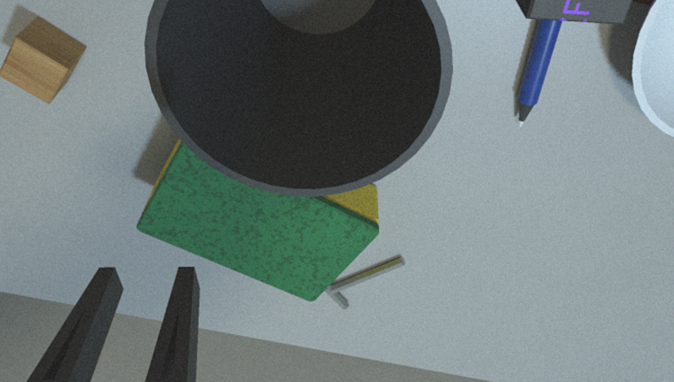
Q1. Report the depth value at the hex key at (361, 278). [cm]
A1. 33.3cm.

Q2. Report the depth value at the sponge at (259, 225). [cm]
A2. 26.6cm.

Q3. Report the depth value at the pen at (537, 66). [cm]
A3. 23.5cm.

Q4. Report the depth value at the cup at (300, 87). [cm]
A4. 20.8cm.

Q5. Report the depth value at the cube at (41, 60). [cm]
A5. 22.6cm.

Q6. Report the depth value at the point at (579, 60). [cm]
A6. 24.4cm.

